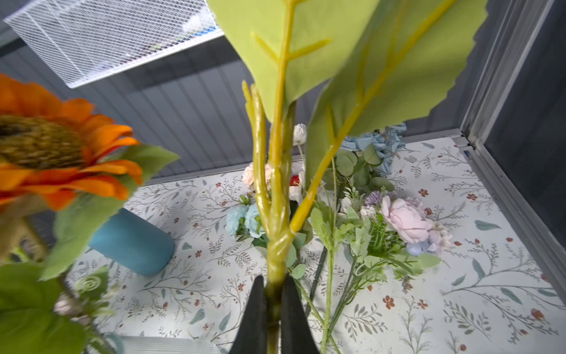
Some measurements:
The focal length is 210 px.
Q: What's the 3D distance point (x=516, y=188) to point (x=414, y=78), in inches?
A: 21.0 in
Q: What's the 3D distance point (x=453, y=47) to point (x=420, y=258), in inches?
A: 12.1 in
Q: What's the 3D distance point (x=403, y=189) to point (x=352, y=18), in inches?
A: 17.8 in
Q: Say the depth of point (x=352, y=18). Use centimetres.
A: 6.2 cm
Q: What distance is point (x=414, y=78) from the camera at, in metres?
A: 0.080 m
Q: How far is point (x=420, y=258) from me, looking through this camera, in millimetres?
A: 307 mm
